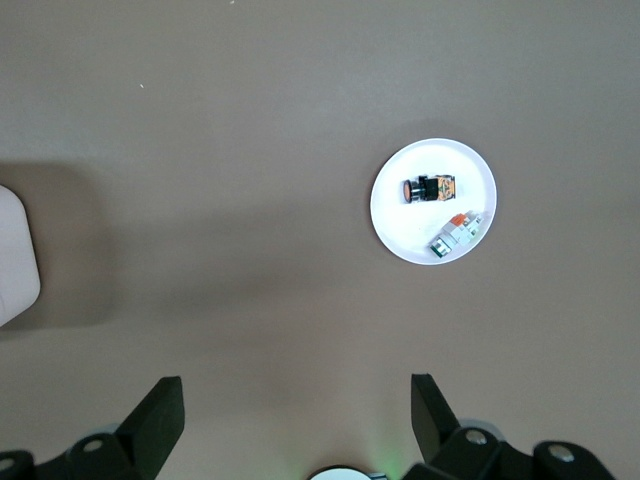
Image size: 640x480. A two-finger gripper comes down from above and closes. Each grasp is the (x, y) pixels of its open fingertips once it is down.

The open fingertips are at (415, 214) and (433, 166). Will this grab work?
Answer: Yes

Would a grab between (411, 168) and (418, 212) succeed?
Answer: Yes

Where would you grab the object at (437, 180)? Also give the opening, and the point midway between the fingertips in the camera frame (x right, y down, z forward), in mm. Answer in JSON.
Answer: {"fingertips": [[425, 166], [430, 207]], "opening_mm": 59, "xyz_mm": [154, -80, 566]}

